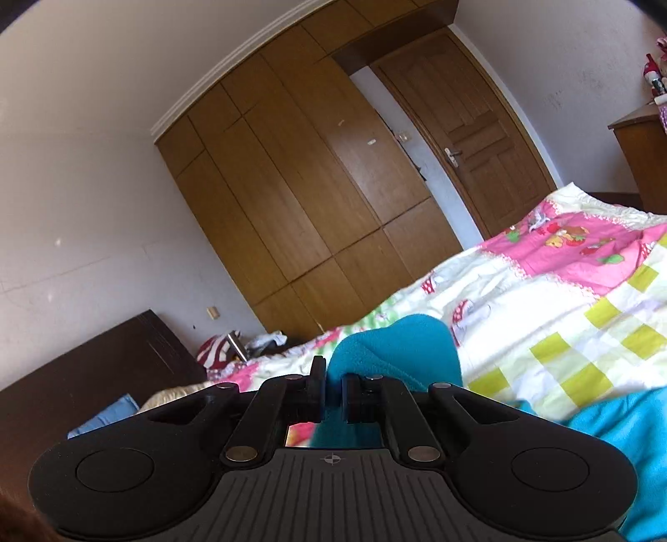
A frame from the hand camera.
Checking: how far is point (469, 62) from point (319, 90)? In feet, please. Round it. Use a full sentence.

The distance separating point (469, 62) and point (319, 90) is roughly 5 ft.

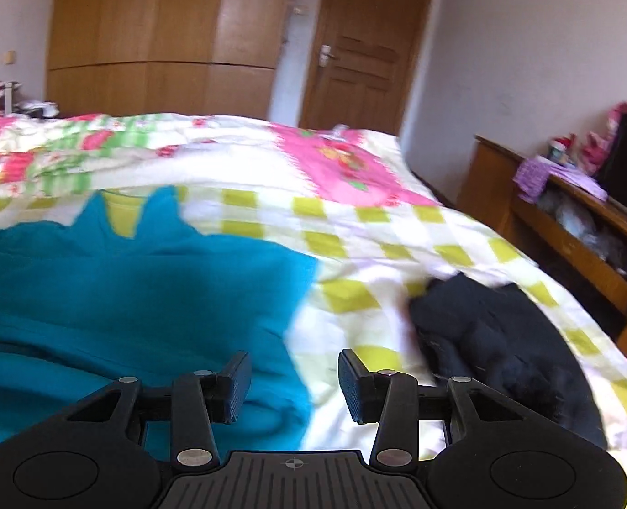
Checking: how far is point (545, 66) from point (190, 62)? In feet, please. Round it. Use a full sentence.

The distance separating point (545, 66) and point (190, 62) is roughly 7 ft.

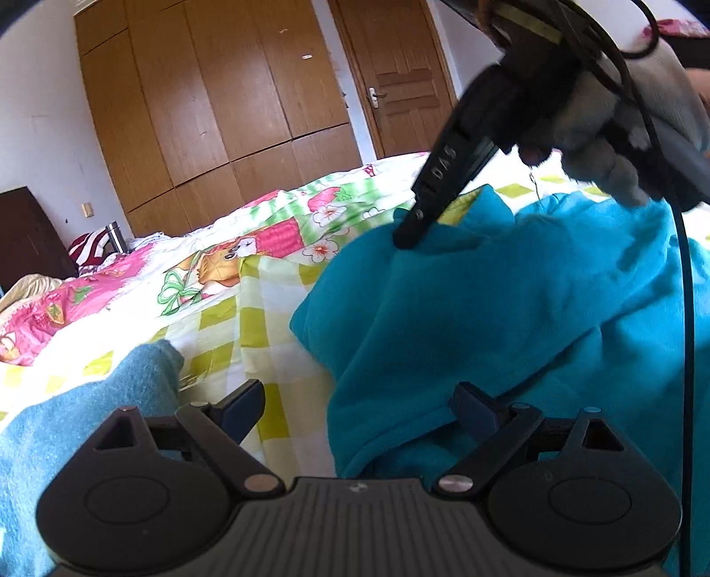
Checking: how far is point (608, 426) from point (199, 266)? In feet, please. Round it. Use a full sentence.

The distance separating point (608, 426) and point (199, 266) is roughly 2 ft.

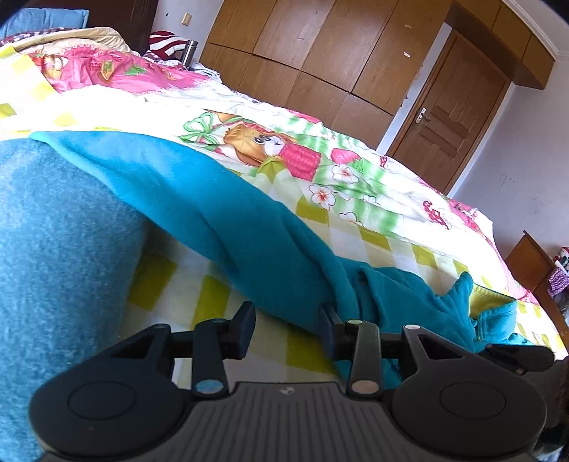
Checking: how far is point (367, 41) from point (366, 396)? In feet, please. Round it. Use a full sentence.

The distance separating point (367, 41) and point (366, 396) is roughly 7 ft.

